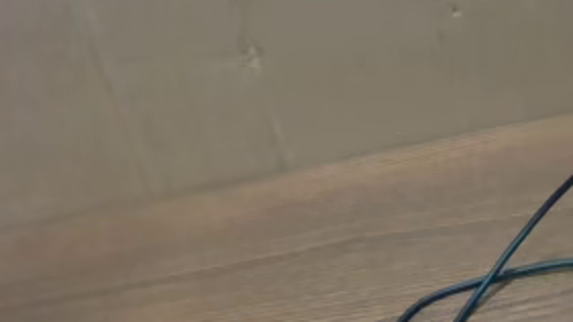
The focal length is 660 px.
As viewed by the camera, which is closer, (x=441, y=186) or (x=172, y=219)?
(x=441, y=186)

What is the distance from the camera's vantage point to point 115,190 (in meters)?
0.720

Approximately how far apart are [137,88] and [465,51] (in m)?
0.317

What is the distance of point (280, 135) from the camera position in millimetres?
655

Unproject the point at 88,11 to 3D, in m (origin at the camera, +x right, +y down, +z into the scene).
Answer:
(-0.183, -0.140, 0.645)

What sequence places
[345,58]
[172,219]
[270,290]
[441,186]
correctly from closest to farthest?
[270,290], [441,186], [345,58], [172,219]

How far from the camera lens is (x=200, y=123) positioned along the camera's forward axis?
668 mm

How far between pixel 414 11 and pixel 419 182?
0.153 m

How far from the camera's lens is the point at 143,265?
57.8cm

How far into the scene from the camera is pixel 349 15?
59.3 centimetres

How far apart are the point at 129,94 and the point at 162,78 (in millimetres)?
40

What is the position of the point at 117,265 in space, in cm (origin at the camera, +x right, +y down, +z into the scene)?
(-14.5, 9.2, 59.5)

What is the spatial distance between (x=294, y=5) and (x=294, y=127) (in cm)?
11.8

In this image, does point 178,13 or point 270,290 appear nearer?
point 270,290

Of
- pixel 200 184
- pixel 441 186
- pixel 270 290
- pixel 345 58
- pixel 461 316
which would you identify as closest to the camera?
pixel 461 316

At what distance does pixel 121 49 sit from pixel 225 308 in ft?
0.980

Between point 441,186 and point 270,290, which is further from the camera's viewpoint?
point 441,186

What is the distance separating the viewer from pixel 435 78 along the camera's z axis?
59.9 cm

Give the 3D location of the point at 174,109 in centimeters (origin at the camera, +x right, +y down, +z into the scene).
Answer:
(-10.8, -5.1, 66.8)

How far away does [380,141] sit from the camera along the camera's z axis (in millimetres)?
635

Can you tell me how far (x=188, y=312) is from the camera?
1.596 ft

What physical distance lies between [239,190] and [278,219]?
9.5 centimetres

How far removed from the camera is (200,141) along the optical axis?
0.676 m
